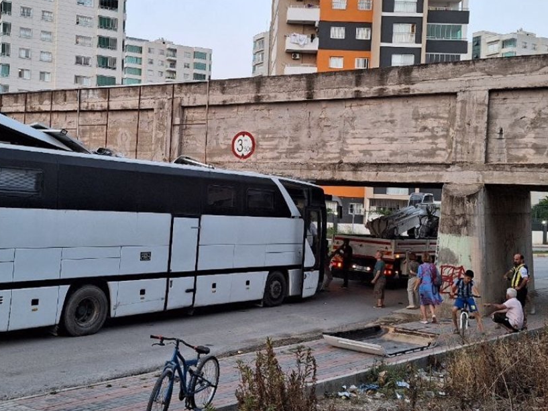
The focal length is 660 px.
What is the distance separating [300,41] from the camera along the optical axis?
60.8m

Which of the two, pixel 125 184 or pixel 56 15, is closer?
pixel 125 184

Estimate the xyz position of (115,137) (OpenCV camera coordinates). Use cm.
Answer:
(-516, -222, 2128)

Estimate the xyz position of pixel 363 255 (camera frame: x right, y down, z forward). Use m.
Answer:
(2.91, 1.64, 21.79)

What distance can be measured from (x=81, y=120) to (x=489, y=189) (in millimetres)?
13109

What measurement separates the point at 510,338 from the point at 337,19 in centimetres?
5329

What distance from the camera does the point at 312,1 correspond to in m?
62.1

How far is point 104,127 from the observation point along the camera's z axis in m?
21.5

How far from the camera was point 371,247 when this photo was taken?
70.6 feet

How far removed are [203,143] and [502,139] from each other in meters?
8.49

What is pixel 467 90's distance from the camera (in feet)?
52.0

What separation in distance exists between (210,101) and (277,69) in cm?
4390

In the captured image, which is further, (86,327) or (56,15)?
(56,15)

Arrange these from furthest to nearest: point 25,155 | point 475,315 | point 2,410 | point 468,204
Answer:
point 468,204 > point 475,315 > point 25,155 > point 2,410

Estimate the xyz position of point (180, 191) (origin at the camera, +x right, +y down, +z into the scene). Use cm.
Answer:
(-197, -30, 1380)

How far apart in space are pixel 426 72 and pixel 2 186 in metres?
10.4

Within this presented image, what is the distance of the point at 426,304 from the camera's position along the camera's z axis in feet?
48.1

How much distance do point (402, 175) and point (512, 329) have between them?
573 centimetres

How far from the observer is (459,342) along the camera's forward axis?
35.2 feet

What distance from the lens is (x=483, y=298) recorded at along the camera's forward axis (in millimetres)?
16017

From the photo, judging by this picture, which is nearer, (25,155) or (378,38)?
(25,155)

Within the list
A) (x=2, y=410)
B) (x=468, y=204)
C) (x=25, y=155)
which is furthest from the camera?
(x=468, y=204)

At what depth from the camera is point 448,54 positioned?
60081mm
